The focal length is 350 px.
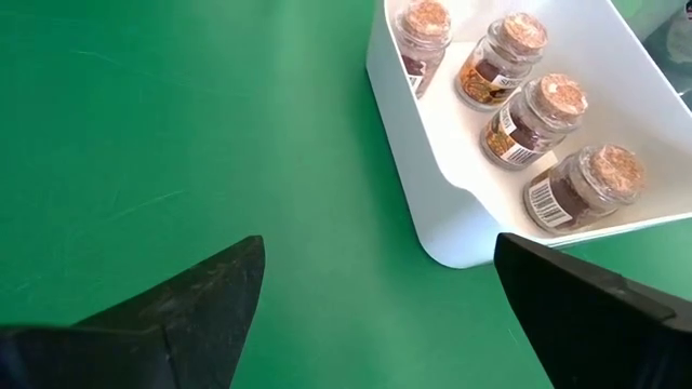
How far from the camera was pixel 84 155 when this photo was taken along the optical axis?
0.661 ft

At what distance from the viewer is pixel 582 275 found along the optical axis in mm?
75

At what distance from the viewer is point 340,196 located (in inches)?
8.60

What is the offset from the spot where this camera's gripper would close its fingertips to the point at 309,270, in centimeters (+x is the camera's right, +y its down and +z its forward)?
(-3.0, 2.4, 8.7)

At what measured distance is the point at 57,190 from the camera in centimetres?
19.0

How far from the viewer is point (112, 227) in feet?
0.614

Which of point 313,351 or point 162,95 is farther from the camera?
point 162,95

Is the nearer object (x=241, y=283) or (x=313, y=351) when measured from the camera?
(x=241, y=283)

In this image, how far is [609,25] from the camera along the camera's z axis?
0.687 feet

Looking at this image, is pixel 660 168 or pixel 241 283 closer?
pixel 241 283

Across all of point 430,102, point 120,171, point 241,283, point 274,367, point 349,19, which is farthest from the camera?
point 349,19

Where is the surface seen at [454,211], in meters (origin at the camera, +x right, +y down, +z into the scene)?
(0.052, 0.008, 0.166)

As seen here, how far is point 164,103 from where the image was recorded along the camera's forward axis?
0.737ft

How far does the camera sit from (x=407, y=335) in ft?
0.625

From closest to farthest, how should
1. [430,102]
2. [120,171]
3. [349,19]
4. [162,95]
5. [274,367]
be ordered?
[274,367] → [120,171] → [162,95] → [430,102] → [349,19]

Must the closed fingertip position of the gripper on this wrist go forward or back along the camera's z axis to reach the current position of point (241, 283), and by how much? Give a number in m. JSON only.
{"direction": "back", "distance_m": 0.021}

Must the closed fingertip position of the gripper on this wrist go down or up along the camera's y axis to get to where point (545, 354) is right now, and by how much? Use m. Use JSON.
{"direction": "down", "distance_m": 0.021}

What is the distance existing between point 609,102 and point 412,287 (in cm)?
16.7

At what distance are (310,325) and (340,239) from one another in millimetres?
50

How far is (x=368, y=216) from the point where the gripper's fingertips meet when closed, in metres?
0.107

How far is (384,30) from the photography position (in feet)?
0.681

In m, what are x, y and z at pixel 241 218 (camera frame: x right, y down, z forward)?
(-0.059, 0.014, 0.201)

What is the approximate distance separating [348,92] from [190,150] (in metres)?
0.115

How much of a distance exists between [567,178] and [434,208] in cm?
8.5

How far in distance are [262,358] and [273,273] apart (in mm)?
42

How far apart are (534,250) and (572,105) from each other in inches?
5.88

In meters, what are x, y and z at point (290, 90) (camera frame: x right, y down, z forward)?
(-0.038, -0.073, 0.246)
